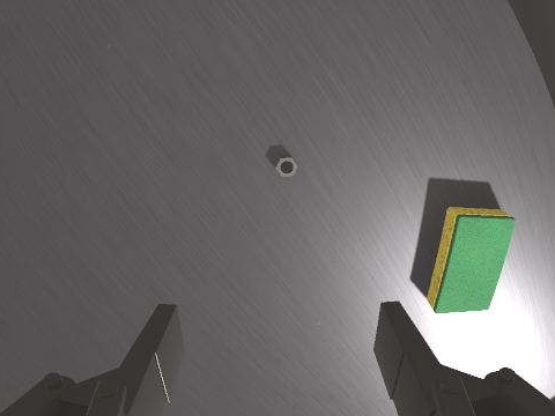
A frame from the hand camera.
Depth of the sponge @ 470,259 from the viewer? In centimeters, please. 30.3 centimeters or so.
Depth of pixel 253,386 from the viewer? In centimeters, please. 39.1 centimeters or so.
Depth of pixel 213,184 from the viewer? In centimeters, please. 31.0 centimeters or so.
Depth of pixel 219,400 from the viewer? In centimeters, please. 40.1 centimeters or so.
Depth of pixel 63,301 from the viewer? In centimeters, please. 35.7 centimeters or so.
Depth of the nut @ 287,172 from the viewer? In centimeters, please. 30.0 centimeters or so.
